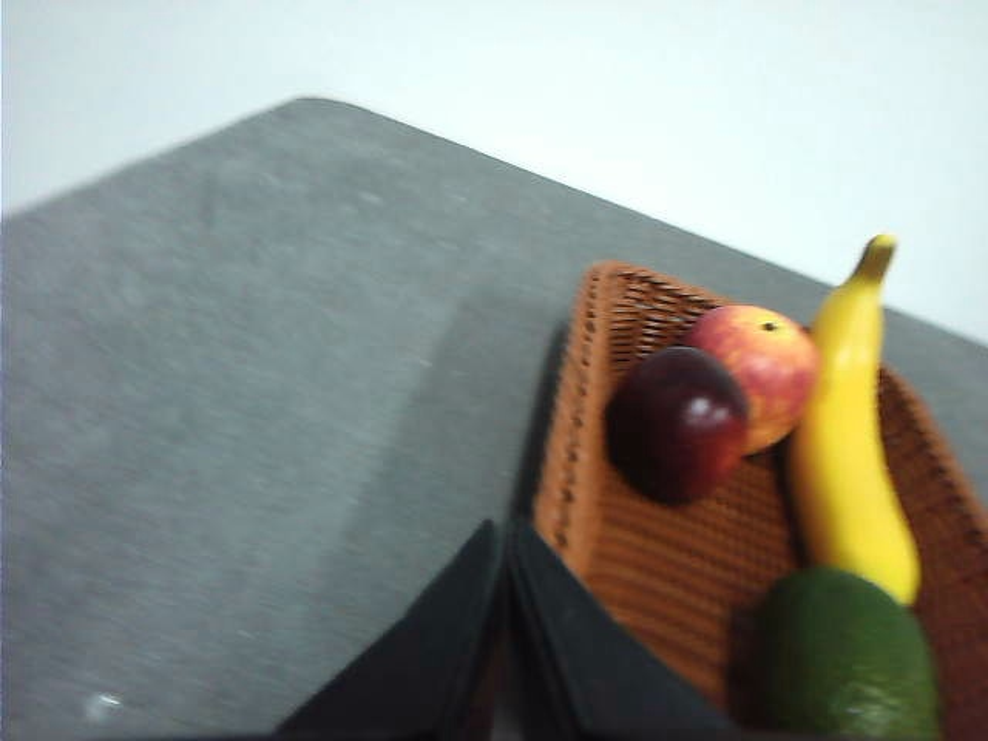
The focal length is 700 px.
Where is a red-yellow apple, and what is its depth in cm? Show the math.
Position in the image: (760, 362)
Edges: (730, 305), (794, 426)
Apparent span = sqrt((794 - 730)^2 + (426 - 305)^2) = 137 px
Physical span ≈ 6.9 cm
Depth = focal length * physical span / apparent span = 700 * 6.9 / 137 = 35.3 cm
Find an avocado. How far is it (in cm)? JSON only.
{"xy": [842, 656], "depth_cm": 21.4}
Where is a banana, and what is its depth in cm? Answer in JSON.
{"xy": [848, 446], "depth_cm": 33.4}
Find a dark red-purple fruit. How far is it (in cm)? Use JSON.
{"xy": [681, 420], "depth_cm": 29.5}
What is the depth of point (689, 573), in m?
0.292
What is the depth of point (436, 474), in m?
0.301
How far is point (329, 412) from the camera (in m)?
0.310
